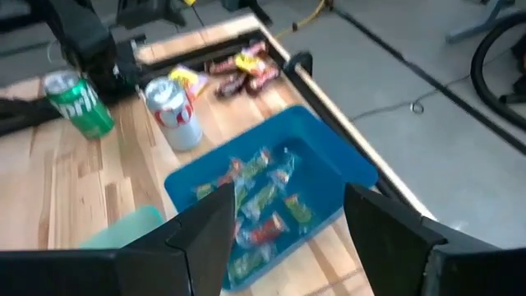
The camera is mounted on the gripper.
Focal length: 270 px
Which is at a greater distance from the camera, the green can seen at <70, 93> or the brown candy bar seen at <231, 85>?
brown candy bar
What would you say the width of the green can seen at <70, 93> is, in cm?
6.8
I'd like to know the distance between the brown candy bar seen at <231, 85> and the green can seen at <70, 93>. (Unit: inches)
11.2
